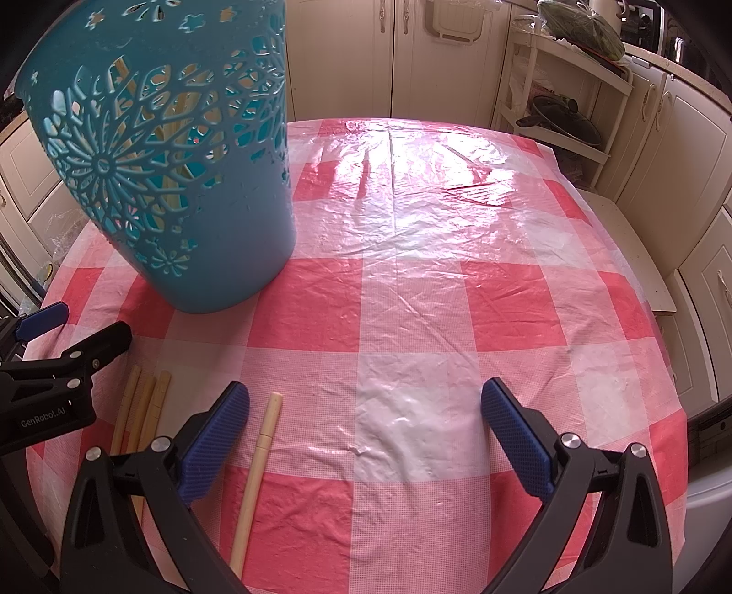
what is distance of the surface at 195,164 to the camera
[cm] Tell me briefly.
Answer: Looking through the camera, the surface at 195,164 is about 7.1 cm away.
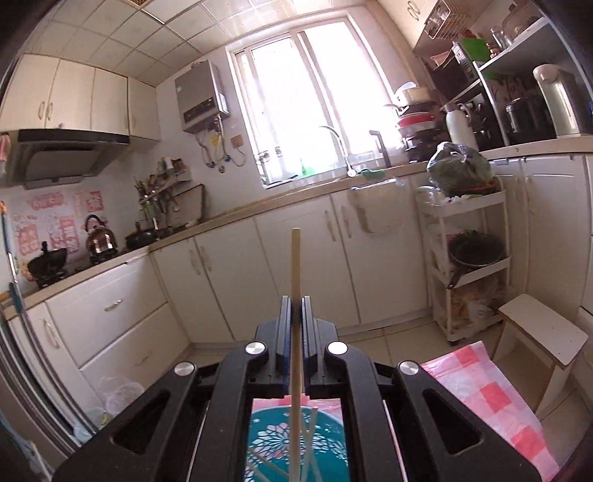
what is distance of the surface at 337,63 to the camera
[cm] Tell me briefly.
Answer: Looking through the camera, the surface at 337,63 is about 132.9 cm away.
